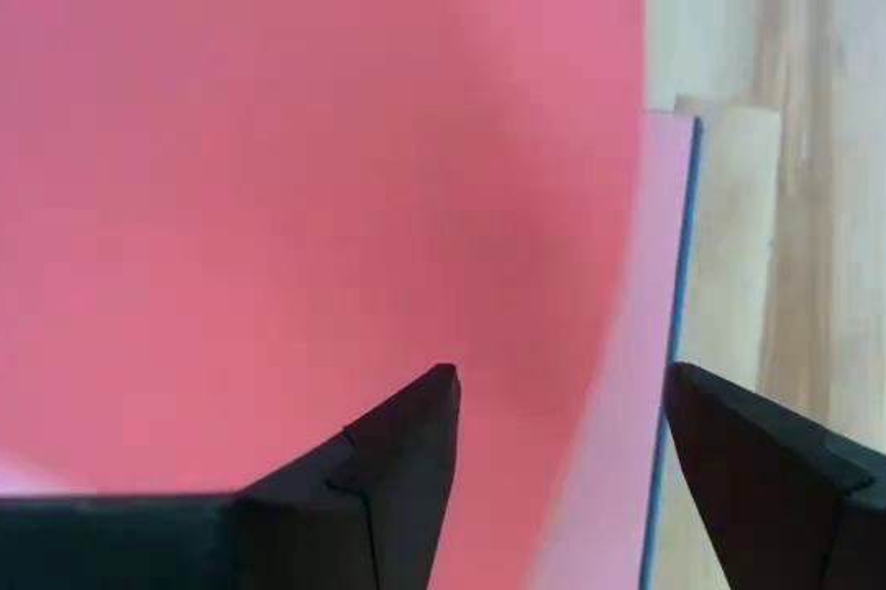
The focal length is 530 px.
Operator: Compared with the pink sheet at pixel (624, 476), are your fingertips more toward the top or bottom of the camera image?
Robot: The fingertips are closer to the top edge than the pink sheet at pixel (624, 476).
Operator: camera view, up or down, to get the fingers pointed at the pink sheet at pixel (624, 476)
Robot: I'd say down.
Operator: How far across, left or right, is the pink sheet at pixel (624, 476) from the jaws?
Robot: Approximately 2.5 cm to the right.
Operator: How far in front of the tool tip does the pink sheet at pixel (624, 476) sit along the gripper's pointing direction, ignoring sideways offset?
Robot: It's 5.2 cm.
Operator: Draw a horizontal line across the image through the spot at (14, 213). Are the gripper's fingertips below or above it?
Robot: In the image, the gripper's fingertips are below the spot at (14, 213).
